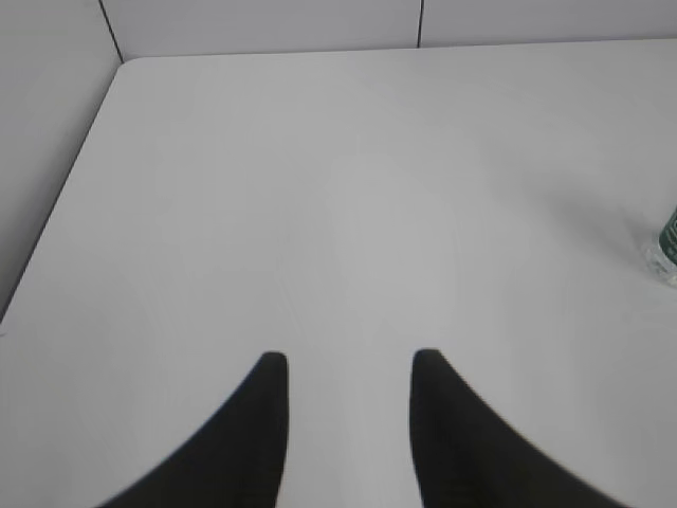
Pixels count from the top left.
Range to the bare white table at x=318, y=212? (in centimeters)
Answer:
The bare white table at x=318, y=212 is at a depth of 50.0 centimeters.
Guess how far pixel x=604, y=46 is from the lens. (in centimeters)
Answer:
The camera sees pixel x=604, y=46 at a depth of 68.0 centimeters.
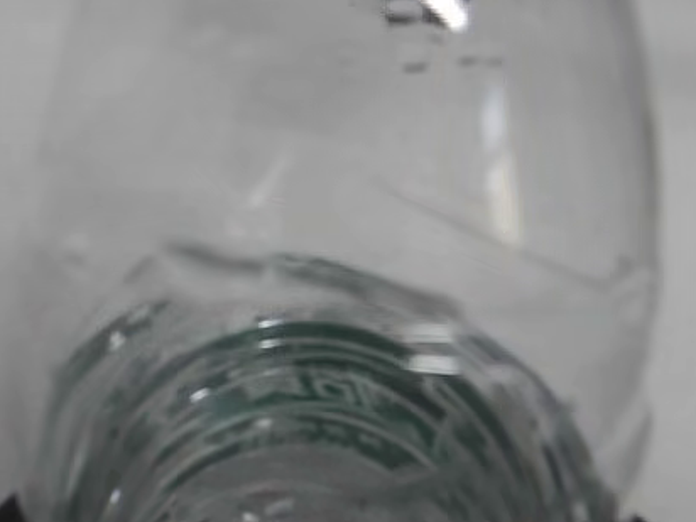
Range to pixel x=443, y=151? (in centimeters)
Answer:
Pixel x=443, y=151 is at a depth of 30.5 centimeters.
Guess how far pixel x=380, y=156 is from the lens. (in centimeters)
Answer:
The camera sees pixel x=380, y=156 at a depth of 29.6 centimeters.
